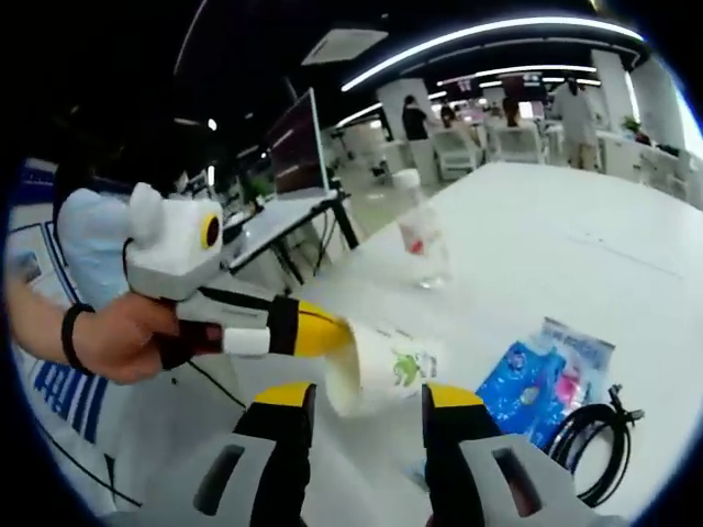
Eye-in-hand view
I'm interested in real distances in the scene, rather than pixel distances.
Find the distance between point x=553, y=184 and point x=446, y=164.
89.7 inches
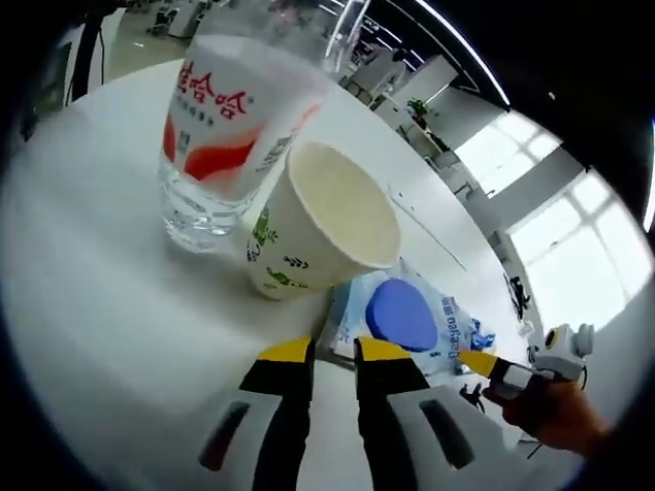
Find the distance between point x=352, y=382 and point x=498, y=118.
203.3 inches
